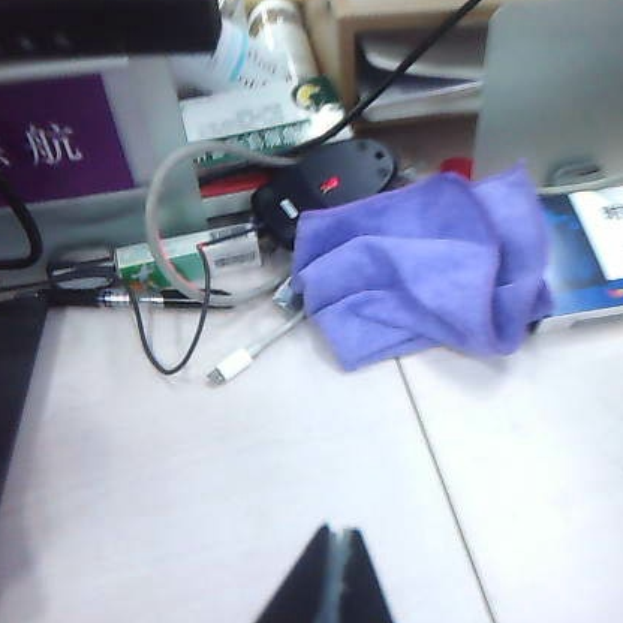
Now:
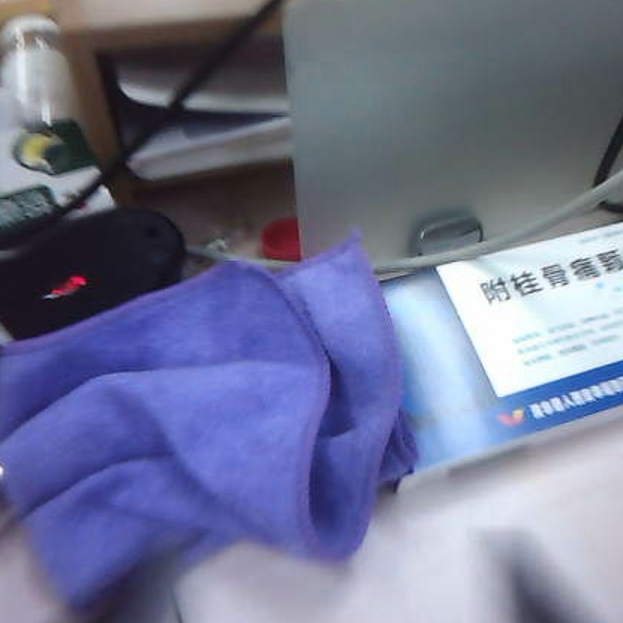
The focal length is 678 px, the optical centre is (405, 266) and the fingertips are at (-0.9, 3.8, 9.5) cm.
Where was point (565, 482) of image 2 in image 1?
out of view
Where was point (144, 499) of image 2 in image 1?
[383, 312]
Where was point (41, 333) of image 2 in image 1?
[320, 208]
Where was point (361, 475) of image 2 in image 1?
[520, 308]
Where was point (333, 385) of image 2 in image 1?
[501, 257]
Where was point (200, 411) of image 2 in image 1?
[420, 263]
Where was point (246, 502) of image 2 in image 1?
[450, 314]
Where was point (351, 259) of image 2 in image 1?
[517, 179]
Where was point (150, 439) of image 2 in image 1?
[388, 277]
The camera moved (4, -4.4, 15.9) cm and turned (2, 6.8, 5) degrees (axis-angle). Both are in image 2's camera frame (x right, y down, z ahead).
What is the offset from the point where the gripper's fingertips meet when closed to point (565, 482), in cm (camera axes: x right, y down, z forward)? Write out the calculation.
In image 1: out of view, so can't triangulate
Depth ~ 30.1 cm
Right of the camera = (x - centre x) * depth / focal length = (565 - 405) * 30.1 / 678 = 7.1 cm
Down from the camera = (y - centre y) * depth / focal length = (482 - 266) * 30.1 / 678 = 9.6 cm
Offset = (right, down, depth) - fingertips = (7.1, 9.6, 30.1) - (-0.9, 3.8, 9.5) = (8.0, 5.8, 20.6) cm
Between the fingers? no
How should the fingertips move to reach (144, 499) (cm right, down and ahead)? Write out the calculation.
In image 1: (383, 312)
Lens distortion: small
With the camera's turn undone = (383, 312) rotated by (-2, -6.8, -5) degrees = (307, 342)
Disparity in x = 307 - 144 = 163 px
Pixels from centre = 307 - 405 = -98 px
Depth = (focal length * move right - pixels from centre * move ahead) / disparity = (678 * 4 - (-98) * 15.9) / 163 = (2712 - (-1558.2)) / 163 = 4270.2 / 163 = 26.2 cm
Right of the camera = (x - centre x) * depth / focal length = (144 - 405) * 26.2 / 678 = -10.1 cm
Down from the camera = (y - centre y) * depth / focal length = (499 - 266) * 26.2 / 678 = 9.0 cm
Offset = (right, down, depth) - fingertips = (-10.1, 9.0, 26.2) - (-0.9, 3.8, 9.5) = (-9.2, 5.2, 16.7) cm
Between the fingers? no
